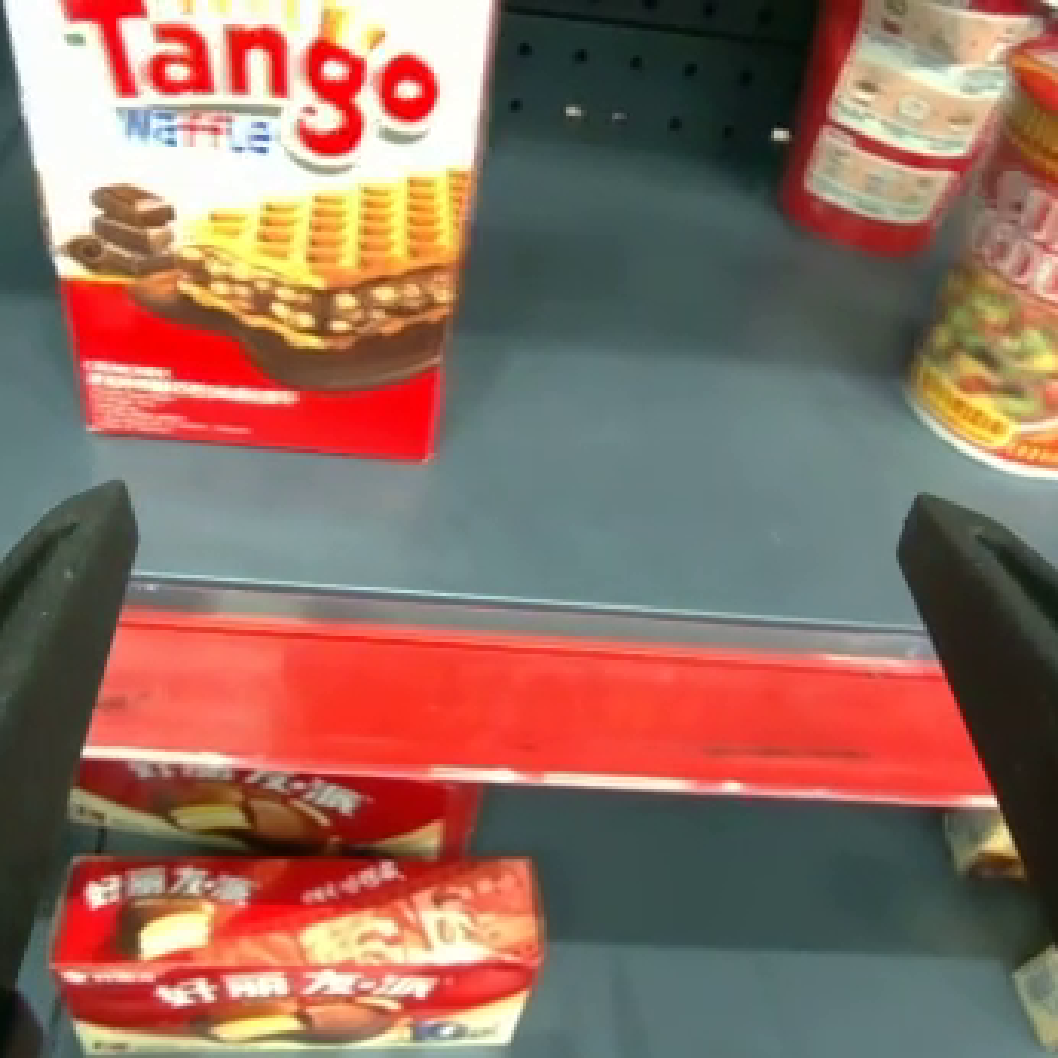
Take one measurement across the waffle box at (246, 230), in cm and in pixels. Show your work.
Physical size ≈ 10.6 cm
Edges: (47, 230), (469, 230)
Apparent size = 469 - 47 = 422 px
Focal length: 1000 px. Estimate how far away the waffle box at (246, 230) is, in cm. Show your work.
Depth = focal length · physical size / apparent size = 1000 · 10.6 / 422 = 25.1 cm
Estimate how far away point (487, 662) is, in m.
0.258
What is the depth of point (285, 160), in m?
0.239
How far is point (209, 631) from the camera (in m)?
0.251
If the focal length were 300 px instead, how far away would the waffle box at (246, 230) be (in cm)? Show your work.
Depth = focal length · physical size / apparent size = 300 · 10.6 / 422 = 7.5 cm
